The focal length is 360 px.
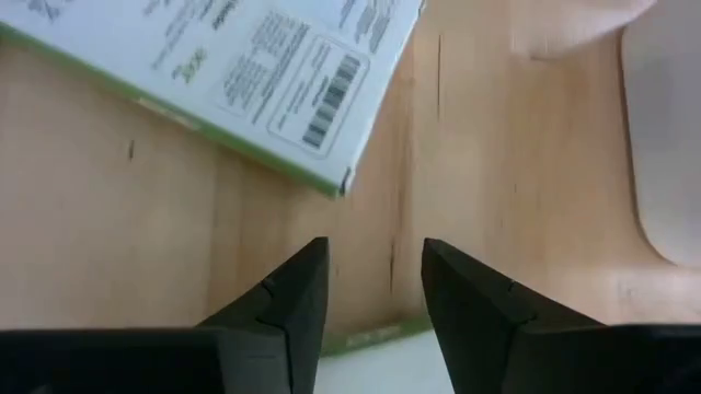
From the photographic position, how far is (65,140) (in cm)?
10.9

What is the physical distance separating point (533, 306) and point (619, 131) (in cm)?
14.3

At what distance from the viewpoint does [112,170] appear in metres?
0.11

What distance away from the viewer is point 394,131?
0.14 m

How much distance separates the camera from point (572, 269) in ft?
0.48

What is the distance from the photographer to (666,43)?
145mm

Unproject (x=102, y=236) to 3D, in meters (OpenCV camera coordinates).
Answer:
(-0.074, 0.012, 0.107)

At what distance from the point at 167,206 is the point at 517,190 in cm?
13.1

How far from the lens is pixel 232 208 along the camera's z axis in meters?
0.12

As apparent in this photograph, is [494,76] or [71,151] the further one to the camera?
[494,76]

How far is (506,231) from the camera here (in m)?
0.14

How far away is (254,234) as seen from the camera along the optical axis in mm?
118

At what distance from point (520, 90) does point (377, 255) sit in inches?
3.83

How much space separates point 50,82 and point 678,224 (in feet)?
0.73

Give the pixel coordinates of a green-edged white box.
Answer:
(219, 77)

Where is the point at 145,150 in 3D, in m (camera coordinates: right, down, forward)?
(-0.065, -0.015, 0.114)

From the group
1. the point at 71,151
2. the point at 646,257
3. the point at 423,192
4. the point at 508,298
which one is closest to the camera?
the point at 508,298

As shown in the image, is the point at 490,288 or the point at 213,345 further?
the point at 490,288
